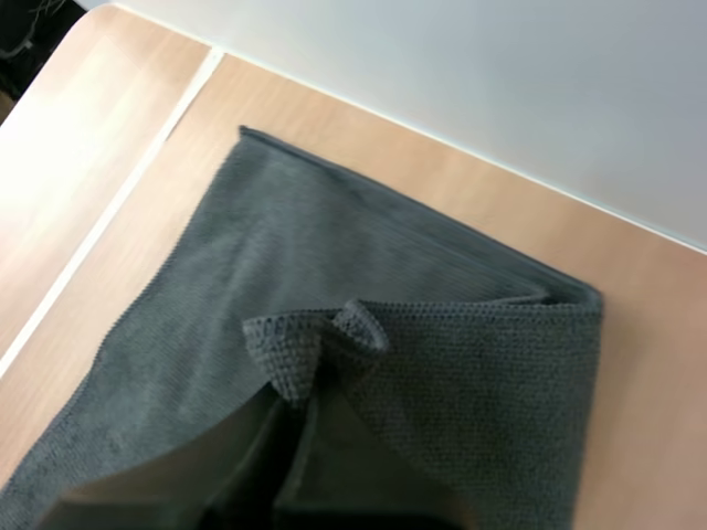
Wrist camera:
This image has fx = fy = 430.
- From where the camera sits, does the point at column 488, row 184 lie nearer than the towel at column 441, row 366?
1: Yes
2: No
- 2
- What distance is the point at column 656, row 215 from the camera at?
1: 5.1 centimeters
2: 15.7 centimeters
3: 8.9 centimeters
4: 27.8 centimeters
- 2
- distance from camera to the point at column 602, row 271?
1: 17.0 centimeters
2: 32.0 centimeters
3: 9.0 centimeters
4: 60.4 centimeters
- 1
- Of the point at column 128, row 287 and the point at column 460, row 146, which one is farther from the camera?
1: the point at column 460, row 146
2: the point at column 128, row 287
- 2
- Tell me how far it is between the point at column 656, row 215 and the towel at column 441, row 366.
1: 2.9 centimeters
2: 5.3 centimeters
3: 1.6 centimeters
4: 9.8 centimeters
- 4
